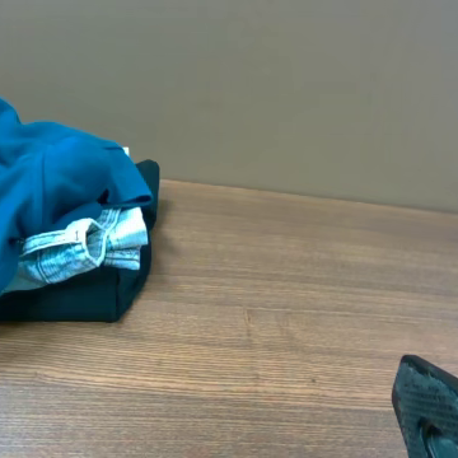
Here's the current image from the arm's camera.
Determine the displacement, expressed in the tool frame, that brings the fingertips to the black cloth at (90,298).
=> 8.7 centimetres to the left, 12.6 centimetres down and 20.7 centimetres forward
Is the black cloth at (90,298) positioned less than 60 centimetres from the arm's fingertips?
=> Yes
